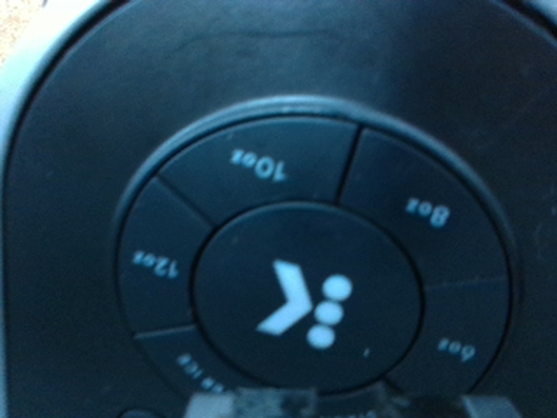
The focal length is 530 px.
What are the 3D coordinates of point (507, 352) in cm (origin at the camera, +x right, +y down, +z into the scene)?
(3.7, 2.4, 8.9)

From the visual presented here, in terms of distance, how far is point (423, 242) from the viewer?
0.268 feet

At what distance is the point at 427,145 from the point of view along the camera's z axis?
7.5cm

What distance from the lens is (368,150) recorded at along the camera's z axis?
0.252 feet

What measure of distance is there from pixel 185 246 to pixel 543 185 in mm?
56

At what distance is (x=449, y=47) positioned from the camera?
70 millimetres

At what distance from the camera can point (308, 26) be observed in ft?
0.23

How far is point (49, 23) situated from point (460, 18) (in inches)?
2.21

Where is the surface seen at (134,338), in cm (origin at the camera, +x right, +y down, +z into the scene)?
(-2.8, 2.4, 10.0)

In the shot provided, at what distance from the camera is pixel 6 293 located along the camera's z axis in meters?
0.10

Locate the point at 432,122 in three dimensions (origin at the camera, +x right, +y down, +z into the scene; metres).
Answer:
(0.020, -0.012, 0.074)

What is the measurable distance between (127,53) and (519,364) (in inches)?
3.14

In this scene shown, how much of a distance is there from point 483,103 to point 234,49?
3.5 cm

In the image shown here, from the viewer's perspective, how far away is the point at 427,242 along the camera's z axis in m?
0.08

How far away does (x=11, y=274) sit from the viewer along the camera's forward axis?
98 millimetres

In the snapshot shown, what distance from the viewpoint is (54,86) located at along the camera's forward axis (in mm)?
80

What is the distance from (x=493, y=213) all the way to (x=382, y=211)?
0.053ft

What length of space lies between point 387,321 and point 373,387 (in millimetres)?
15
